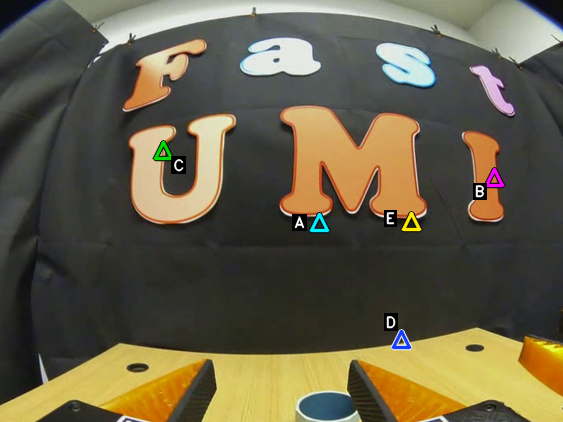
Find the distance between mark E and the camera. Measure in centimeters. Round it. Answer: 66
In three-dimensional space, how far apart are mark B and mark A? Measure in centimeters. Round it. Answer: 62
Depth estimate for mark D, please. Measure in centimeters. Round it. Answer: 61
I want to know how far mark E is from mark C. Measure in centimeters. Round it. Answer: 74
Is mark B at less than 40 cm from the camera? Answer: no
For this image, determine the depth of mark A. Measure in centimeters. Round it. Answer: 67
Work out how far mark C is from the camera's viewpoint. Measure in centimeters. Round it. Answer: 70
